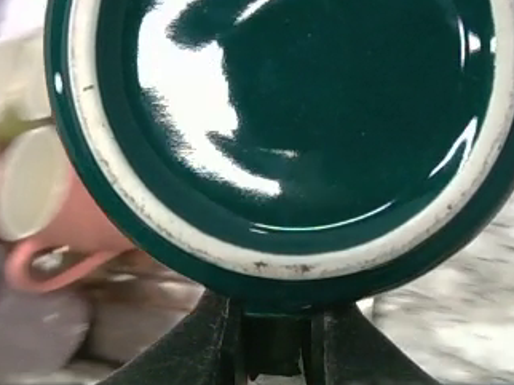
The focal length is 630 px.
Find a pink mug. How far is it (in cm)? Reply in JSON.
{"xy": [43, 210], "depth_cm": 44.9}
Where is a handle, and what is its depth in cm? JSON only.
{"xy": [18, 262], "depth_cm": 44.5}
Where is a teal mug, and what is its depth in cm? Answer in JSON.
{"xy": [302, 47], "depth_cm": 10.3}
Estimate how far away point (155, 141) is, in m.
0.103
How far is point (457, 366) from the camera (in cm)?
35.2
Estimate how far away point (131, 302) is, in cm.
50.2
